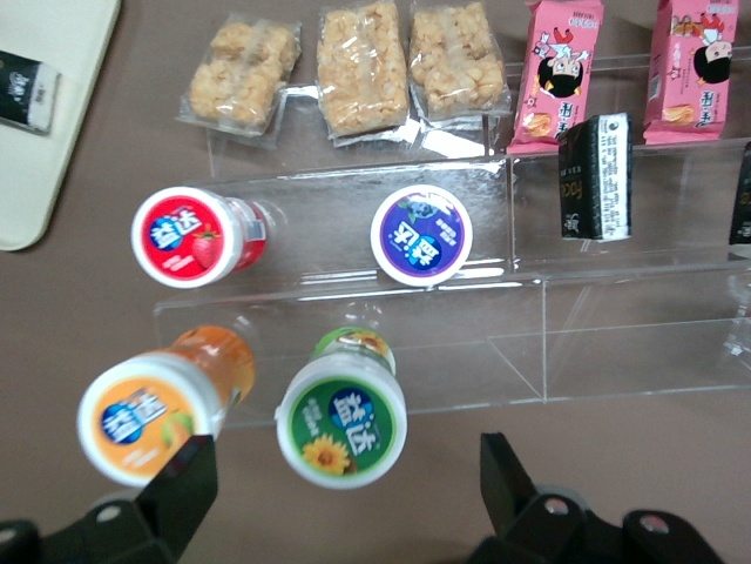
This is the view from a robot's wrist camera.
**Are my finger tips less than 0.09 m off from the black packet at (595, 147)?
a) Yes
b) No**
b

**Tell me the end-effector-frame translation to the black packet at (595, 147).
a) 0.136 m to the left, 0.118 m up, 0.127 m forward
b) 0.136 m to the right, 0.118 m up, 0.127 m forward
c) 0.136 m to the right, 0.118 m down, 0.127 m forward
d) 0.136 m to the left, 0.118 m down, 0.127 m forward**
b

